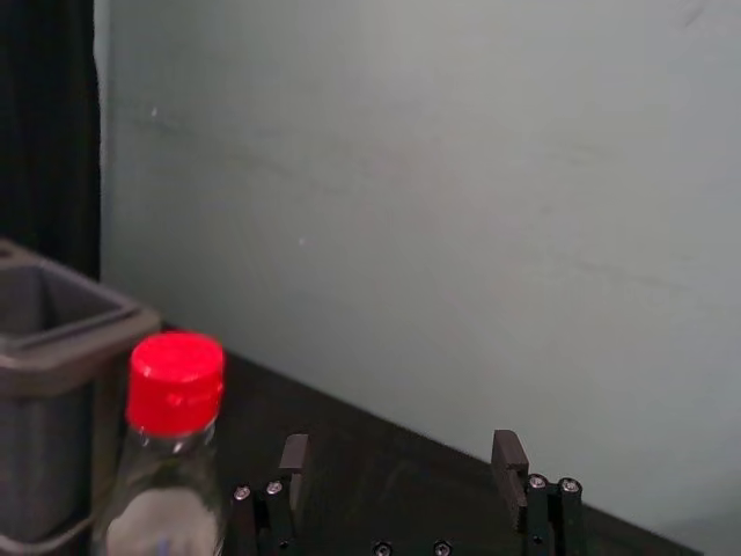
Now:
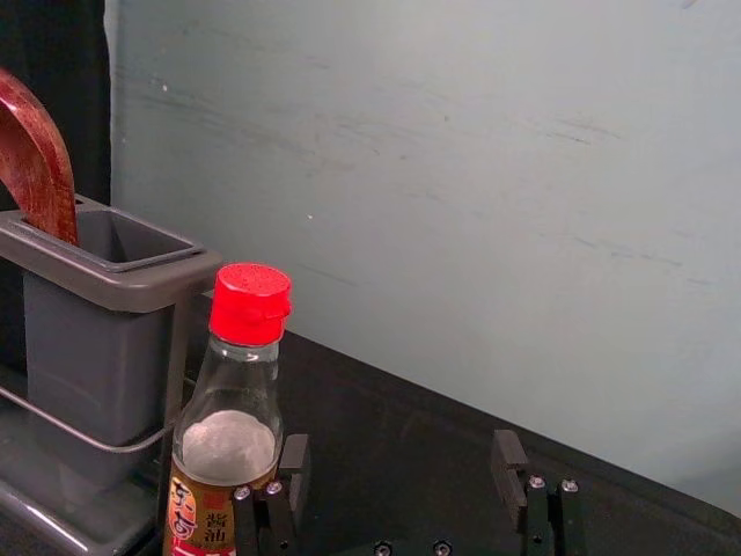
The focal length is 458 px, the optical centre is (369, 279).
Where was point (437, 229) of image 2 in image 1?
[431, 255]
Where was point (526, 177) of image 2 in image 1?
[522, 201]
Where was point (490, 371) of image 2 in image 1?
[489, 401]
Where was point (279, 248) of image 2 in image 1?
[270, 274]
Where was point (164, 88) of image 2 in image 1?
[154, 112]
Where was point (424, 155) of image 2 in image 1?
[416, 179]
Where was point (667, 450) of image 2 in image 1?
[679, 486]
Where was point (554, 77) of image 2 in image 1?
[549, 97]
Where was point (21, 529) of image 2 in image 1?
out of view
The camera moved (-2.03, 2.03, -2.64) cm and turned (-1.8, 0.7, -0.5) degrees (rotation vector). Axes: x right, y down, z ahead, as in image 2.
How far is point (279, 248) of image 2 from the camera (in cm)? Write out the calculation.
Match in image 1: (270, 274)
Lens distortion: small
Corrected for the turn = (270, 274) rotated by (1.8, -0.7, 0.5) degrees = (264, 259)
Disparity in x = 264 − 279 = -15 px
Pixels from centre = 264 − 369 = -105 px
Depth = (focal length × move right − pixels from centre × move ahead) ÷ disparity = (458 × (-2.03) − (-105) × (-2.64)) ÷ (-15) = (-929.74 − 277.2) ÷ (-15) = -1206.94 ÷ (-15) = 80.5 cm
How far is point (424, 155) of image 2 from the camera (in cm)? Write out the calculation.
Match in image 1: (416, 179)
Lens distortion: small
Corrected for the turn = (416, 179) rotated by (1.8, -0.7, 0.5) degrees = (412, 164)
Disparity in x = 412 − 424 = -12 px
Pixels from centre = 412 − 369 = 43 px
Depth = (focal length × move right − pixels from centre × move ahead) ÷ disparity = (458 × (-2.03) − 43 × (-2.64)) ÷ (-12) = (-929.74 − (-113.52)) ÷ (-12) = -816.22 ÷ (-12) = 68.0 cm
